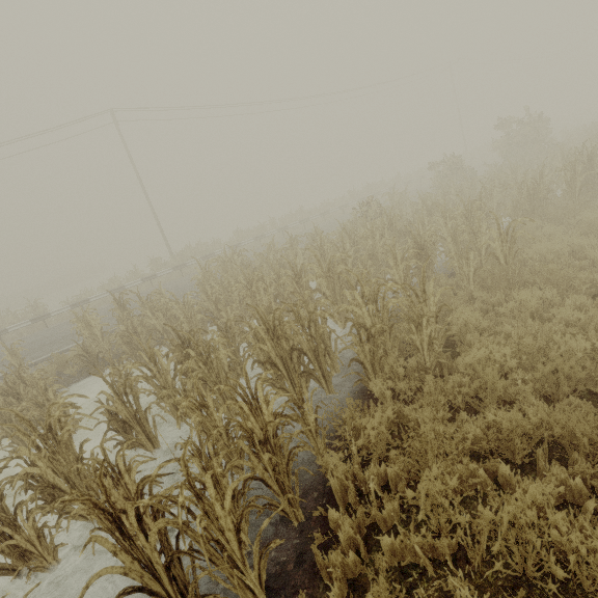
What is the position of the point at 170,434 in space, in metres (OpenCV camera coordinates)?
(-2.42, 2.57, 6.31)

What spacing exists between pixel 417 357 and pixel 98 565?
16.4 feet

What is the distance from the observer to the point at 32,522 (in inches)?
163

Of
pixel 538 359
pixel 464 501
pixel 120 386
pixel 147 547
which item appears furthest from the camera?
pixel 120 386

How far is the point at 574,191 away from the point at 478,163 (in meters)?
31.1

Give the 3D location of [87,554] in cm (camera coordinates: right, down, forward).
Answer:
(-275, 333, 435)

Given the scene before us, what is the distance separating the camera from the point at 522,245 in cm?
789

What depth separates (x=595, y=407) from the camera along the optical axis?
12.6ft

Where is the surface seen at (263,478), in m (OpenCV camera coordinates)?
(-0.37, 1.85, 3.43)

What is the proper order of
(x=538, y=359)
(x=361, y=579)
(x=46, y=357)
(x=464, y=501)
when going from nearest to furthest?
(x=361, y=579) → (x=464, y=501) → (x=538, y=359) → (x=46, y=357)

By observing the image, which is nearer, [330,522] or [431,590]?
[431,590]

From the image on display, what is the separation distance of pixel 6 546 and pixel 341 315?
21.2 ft

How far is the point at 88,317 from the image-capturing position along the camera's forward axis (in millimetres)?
10012

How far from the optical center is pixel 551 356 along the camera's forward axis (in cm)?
429

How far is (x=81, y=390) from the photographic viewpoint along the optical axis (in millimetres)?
9903

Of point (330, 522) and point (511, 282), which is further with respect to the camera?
point (511, 282)

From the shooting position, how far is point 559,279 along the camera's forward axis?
5925 millimetres

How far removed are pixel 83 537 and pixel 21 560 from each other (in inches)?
28.1

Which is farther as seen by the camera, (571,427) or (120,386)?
(120,386)

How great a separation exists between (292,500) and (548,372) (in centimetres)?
339

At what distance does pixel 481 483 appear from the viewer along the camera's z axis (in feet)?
10.8

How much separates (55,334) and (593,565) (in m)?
18.7

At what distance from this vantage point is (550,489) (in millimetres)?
2852
